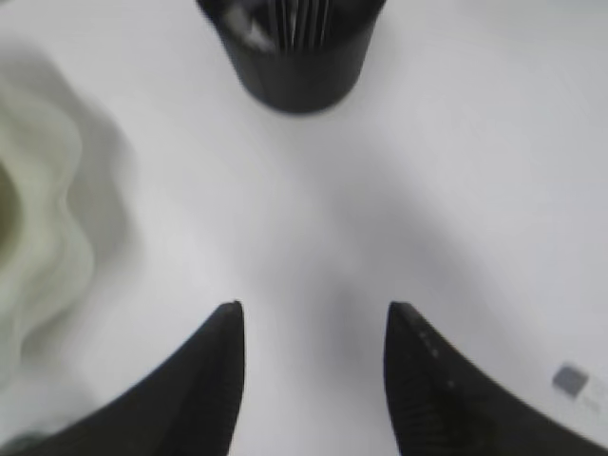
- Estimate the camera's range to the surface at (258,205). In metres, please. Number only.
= 0.273
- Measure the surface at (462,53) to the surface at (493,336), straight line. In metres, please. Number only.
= 0.166
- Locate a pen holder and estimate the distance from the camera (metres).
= (294,51), 0.210 m
